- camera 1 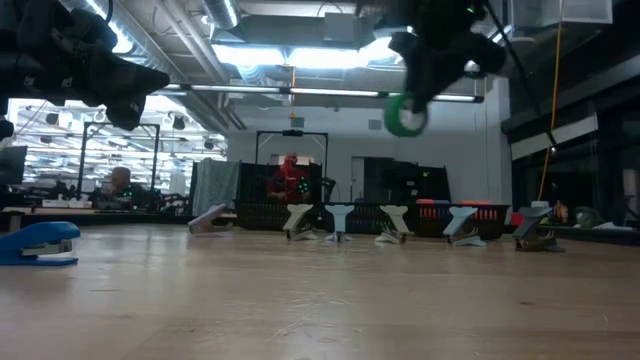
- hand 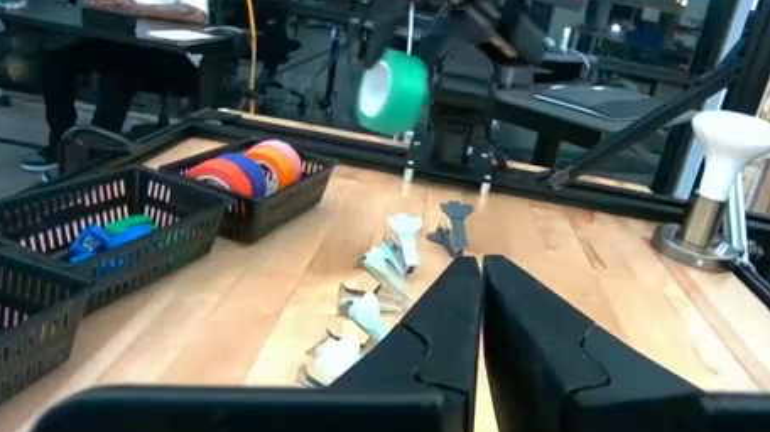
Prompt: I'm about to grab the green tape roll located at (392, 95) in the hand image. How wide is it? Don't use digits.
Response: five centimetres

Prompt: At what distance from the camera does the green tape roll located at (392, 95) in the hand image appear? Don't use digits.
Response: thirty-nine centimetres

